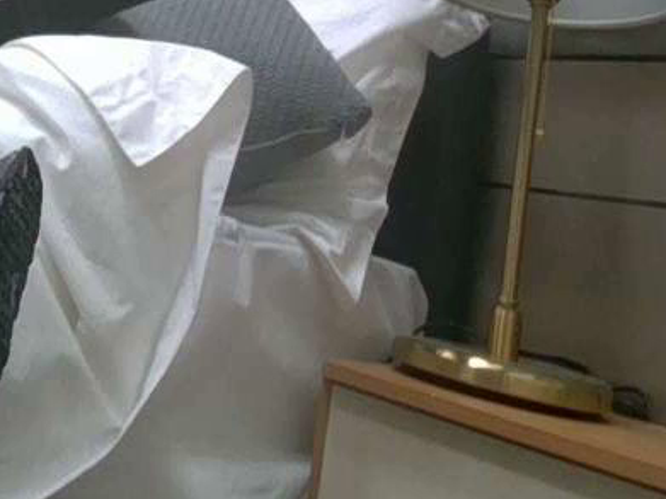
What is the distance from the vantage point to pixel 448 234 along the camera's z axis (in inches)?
42.32

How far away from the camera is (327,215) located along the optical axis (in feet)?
2.959

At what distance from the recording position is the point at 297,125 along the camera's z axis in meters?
0.842

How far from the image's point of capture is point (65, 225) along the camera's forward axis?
561 mm

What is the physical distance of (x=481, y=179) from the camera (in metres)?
1.095

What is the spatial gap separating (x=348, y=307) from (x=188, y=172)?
0.313 metres

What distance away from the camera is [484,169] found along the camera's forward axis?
1.094 m

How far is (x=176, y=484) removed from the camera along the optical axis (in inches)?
28.75

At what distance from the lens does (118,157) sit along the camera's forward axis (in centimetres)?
58.5

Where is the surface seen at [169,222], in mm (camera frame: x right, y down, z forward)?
(-120, -16, 602)

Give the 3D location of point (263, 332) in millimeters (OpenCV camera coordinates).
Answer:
(-68, 58, 798)

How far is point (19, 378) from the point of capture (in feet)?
1.741

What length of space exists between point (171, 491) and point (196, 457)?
0.119 feet

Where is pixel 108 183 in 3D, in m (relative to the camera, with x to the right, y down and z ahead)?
(-0.159, -0.036, 0.580)

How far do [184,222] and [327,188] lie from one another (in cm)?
31.9
